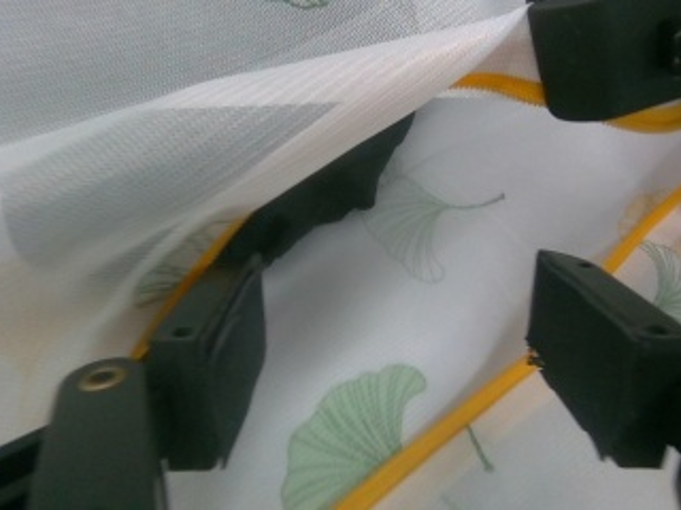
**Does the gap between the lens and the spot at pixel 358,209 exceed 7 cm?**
Yes

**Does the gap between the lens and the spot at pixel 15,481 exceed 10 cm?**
No

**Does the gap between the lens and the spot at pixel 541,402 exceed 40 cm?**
No

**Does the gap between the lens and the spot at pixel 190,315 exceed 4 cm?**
Yes

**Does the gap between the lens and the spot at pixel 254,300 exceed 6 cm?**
Yes

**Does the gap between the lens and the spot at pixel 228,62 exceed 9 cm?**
Yes

